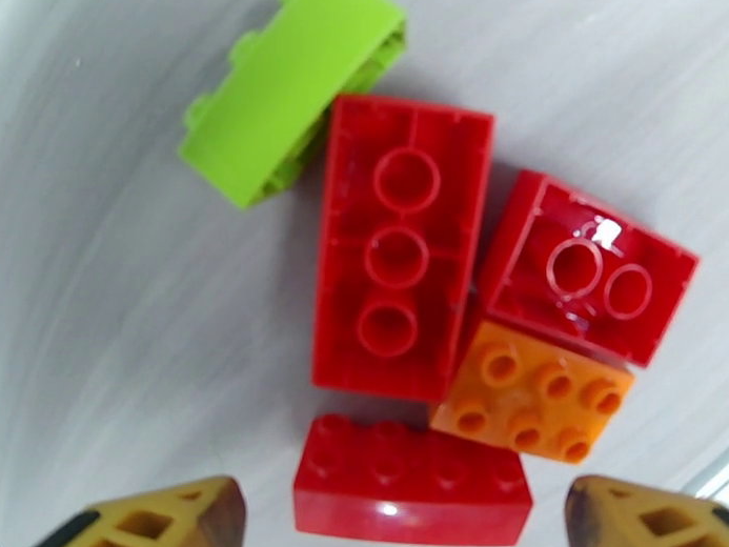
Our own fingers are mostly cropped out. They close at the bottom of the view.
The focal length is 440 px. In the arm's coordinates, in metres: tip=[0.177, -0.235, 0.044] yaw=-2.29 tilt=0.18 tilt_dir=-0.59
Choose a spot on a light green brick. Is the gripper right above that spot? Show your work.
Light green brick: at (290, 87)
Going straight down, the gripper lands at: (406, 447)
Error right in the image ≈ -0.022 m
Error up in the image ≈ 0.086 m
Image right, in the arm's axes = (cos(yaw), sin(yaw)) = (cos(-2.29), sin(-2.29)) = (-0.659, -0.752)
Image up, in the arm's axes = (-sin(yaw), cos(yaw)) = (0.752, -0.659)
Move = error right · image right + error up · image up = -0.022 · (-0.659, -0.752) + 0.086 · (0.752, -0.659) = (0.079, -0.040) m
Target = tip + move = (0.177, -0.235) + (0.079, -0.040) = (0.256, -0.275) m
Distance to move = √(0.079² + (-0.040)²) = 0.089 m
Lined up (within 0.02 m)? 0.089 ≥ 0.02, so no
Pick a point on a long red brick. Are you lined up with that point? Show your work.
Long red brick: at (402, 245)
Going straight down, the gripper lands at: (406, 447)
Error right in the image ≈ -0.001 m
Error up in the image ≈ 0.055 m
Image right, in the arm's axes = (cos(yaw), sin(yaw)) = (cos(-2.29), sin(-2.29)) = (-0.659, -0.752)
Image up, in the arm's axes = (-sin(yaw), cos(yaw)) = (0.752, -0.659)
Move = error right · image right + error up · image up = -0.001 · (-0.659, -0.752) + 0.055 · (0.752, -0.659) = (0.042, -0.035) m
Target = tip + move = (0.177, -0.235) + (0.042, -0.035) = (0.219, -0.270) m
Distance to move = √(0.042² + (-0.035)²) = 0.055 m
Lined up (within 0.02 m)? 0.055 ≥ 0.02, so no
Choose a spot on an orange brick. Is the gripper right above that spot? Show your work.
Orange brick: at (531, 391)
Going straight down, the gripper lands at: (406, 447)
Error right in the image ≈ 0.030 m
Error up in the image ≈ 0.020 m
Image right, in the arm's axes = (cos(yaw), sin(yaw)) = (cos(-2.29), sin(-2.29)) = (-0.659, -0.752)
Image up, in the arm's axes = (-sin(yaw), cos(yaw)) = (0.752, -0.659)
Move = error right · image right + error up · image up = 0.030 · (-0.659, -0.752) + 0.020 · (0.752, -0.659) = (-0.005, -0.036) m
Target = tip + move = (0.177, -0.235) + (-0.005, -0.036) = (0.172, -0.271) m
Distance to move = √((-0.005)² + (-0.036)²) = 0.036 m
Lined up (within 0.02 m)? 0.036 ≥ 0.02, so no
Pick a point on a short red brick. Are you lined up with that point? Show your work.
Short red brick: at (587, 264)
Going straight down, the gripper lands at: (406, 447)
Error right in the image ≈ 0.040 m
Error up in the image ≈ 0.052 m
Image right, in the arm's axes = (cos(yaw), sin(yaw)) = (cos(-2.29), sin(-2.29)) = (-0.659, -0.752)
Image up, in the arm's axes = (-sin(yaw), cos(yaw)) = (0.752, -0.659)
Move = error right · image right + error up · image up = 0.040 · (-0.659, -0.752) + 0.052 · (0.752, -0.659) = (0.013, -0.064) m
Target = tip + move = (0.177, -0.235) + (0.013, -0.064) = (0.190, -0.299) m
Distance to move = √(0.013² + (-0.064)²) = 0.065 m
Lined up (within 0.02 m)? 0.065 ≥ 0.02, so no
